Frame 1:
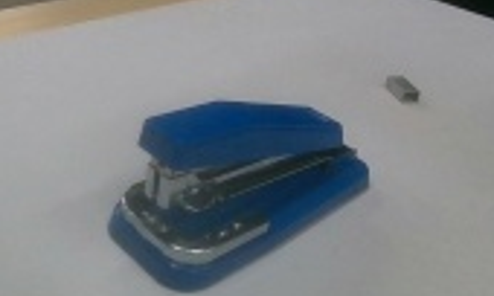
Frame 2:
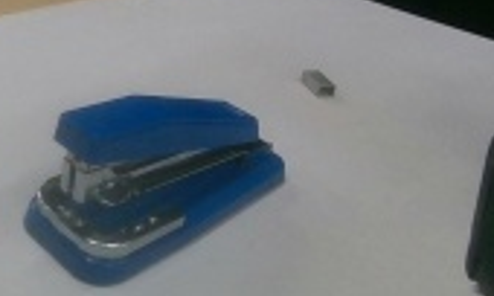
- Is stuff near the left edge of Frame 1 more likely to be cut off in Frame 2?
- Yes
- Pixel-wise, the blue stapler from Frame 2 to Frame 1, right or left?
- Right
